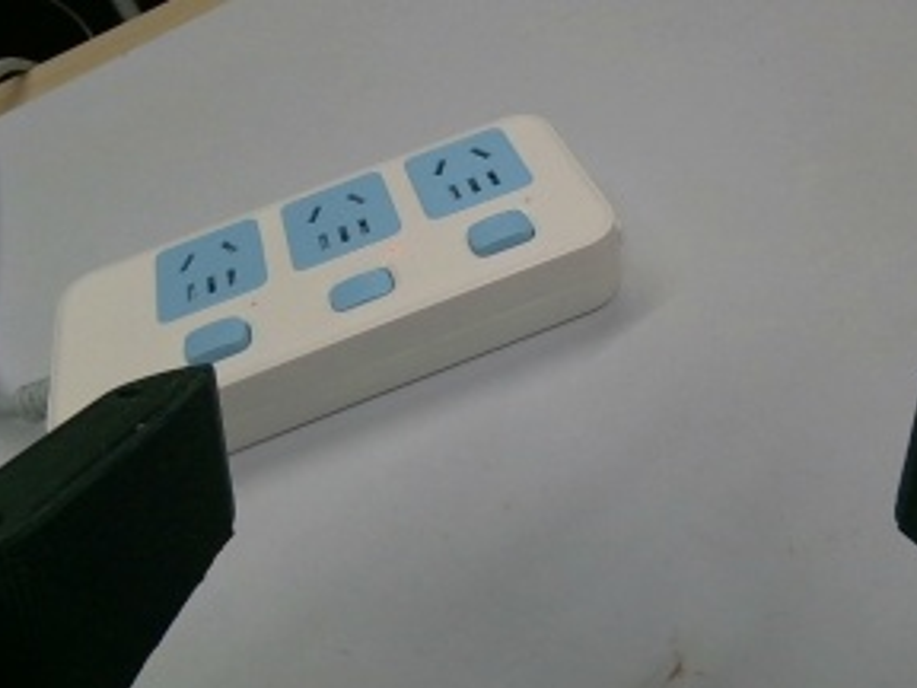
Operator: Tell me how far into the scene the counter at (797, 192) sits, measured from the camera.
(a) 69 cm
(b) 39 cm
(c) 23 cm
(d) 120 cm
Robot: c
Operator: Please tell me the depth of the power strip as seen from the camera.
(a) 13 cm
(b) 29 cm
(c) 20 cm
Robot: c
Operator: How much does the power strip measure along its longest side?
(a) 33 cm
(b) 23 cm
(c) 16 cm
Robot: c
